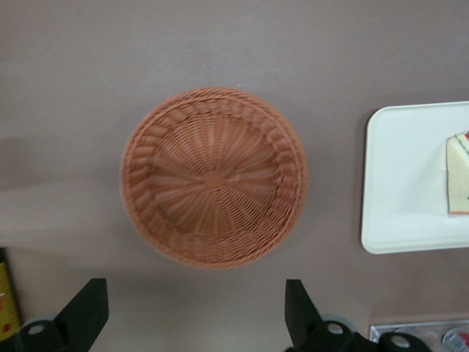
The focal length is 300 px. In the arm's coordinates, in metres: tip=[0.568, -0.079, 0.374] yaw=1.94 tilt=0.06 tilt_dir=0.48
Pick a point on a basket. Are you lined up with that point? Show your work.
Basket: pixel (214, 165)
Going straight down, the gripper lands at: (211, 170)
Offset right in the picture ≈ 0.006 m
Offset up in the picture ≈ 0.008 m
Picture right, in the arm's axes = (cos(yaw), sin(yaw)) = (cos(1.94), sin(1.94)) = (-0.361, 0.933)
Picture up, in the arm's axes = (-sin(yaw), cos(yaw)) = (-0.933, -0.361)
Move = offset right · picture right + offset up · picture up = 0.006 · (-0.361, 0.933) + 0.008 · (-0.933, -0.361) = (-0.010, 0.003) m
Target = tip + move = (0.568, -0.079) + (-0.010, 0.003) = (0.558, -0.076) m
Distance to move = √((-0.010)² + 0.003²) = 0.010 m
Lined up (within 0.02 m)? 0.010 < 0.02, so yes
